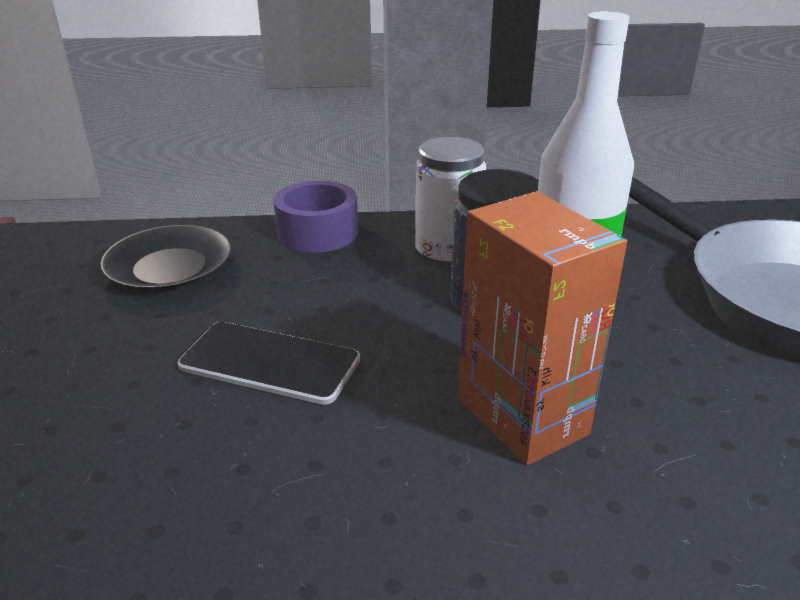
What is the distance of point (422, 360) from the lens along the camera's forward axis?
0.68m

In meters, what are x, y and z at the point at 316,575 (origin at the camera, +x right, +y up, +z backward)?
(-0.056, -0.185, -0.480)

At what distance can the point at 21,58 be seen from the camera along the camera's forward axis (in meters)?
2.44

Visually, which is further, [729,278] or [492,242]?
[729,278]

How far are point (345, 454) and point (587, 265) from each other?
24.2cm

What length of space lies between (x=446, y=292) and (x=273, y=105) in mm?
3134

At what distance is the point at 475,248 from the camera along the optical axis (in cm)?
53.6

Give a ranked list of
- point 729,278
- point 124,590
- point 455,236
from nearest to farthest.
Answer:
point 124,590 → point 455,236 → point 729,278

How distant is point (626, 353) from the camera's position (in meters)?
0.68

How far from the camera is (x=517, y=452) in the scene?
568mm

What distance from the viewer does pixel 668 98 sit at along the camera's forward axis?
3.74 metres

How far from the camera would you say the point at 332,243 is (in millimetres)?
850

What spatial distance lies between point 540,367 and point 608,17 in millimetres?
265

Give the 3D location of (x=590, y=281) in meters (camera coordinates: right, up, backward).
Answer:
(0.131, 0.013, -0.492)

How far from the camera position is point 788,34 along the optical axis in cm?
491.5

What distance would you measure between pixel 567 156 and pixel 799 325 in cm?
33.0

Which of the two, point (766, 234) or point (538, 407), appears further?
point (766, 234)
